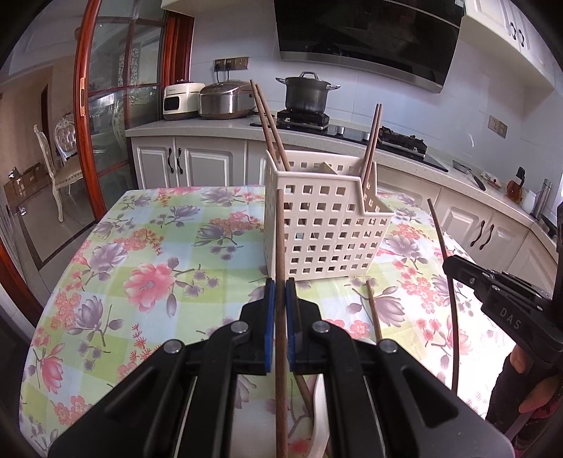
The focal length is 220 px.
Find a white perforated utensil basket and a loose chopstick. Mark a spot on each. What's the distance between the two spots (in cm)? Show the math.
White perforated utensil basket: pixel (327, 226), depth ≈ 22.8 cm
Loose chopstick: pixel (373, 310), depth ≈ 24.4 cm
Difference in the image plane ≈ 12.5 cm
Depth difference = 24.4 − 22.8 = 1.6 cm
Distance = √(difference in the image plane² + depth difference²) = √(12.5² + 1.6²) = 12.6 cm
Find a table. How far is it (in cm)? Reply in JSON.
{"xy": [151, 268], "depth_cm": 26.8}
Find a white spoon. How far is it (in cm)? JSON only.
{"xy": [320, 416], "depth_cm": 14.0}
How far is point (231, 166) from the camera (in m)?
0.855
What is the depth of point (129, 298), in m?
0.220
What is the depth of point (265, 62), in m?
1.032
